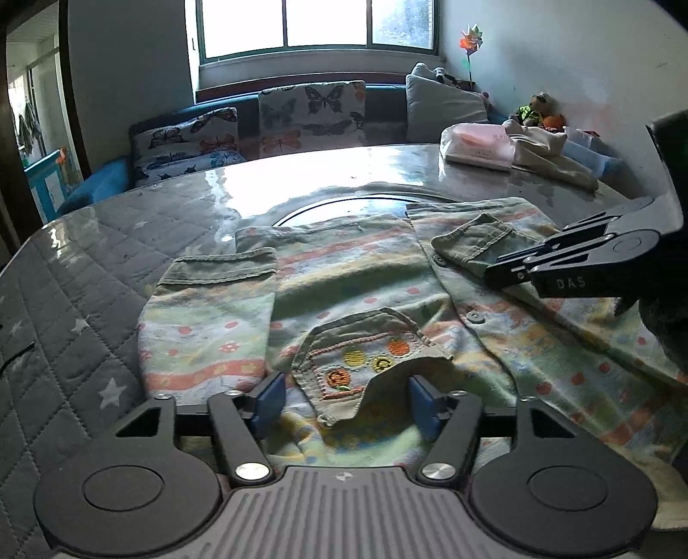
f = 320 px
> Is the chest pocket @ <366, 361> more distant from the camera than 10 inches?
no
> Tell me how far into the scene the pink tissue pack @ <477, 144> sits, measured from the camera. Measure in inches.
around 17.8 inches
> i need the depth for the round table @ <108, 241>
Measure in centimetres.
around 31.6 centimetres
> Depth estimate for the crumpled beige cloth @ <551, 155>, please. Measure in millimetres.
around 492 millimetres
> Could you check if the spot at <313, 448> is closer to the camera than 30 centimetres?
yes
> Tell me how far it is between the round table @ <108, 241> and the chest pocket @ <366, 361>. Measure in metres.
around 0.358 metres
